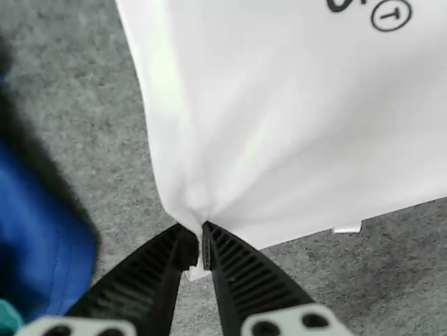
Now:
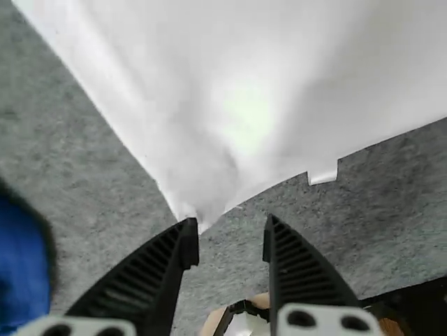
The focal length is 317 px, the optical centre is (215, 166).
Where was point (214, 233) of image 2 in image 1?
hidden
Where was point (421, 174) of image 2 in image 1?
out of view
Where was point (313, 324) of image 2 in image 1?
on the gripper
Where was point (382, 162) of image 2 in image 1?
[430, 211]
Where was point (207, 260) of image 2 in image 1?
hidden
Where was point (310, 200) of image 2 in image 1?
[353, 243]
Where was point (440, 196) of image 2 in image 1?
out of view
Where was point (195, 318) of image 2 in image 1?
out of view
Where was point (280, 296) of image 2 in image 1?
on the gripper
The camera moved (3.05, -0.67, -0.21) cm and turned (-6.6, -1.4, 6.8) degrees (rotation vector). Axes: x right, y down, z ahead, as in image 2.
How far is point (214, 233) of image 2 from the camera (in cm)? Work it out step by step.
In image 1: hidden, so can't triangulate
Depth ≈ 18.9 cm
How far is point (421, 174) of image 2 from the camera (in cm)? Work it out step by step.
In image 1: out of view, so can't triangulate
Depth ≈ 18.0 cm
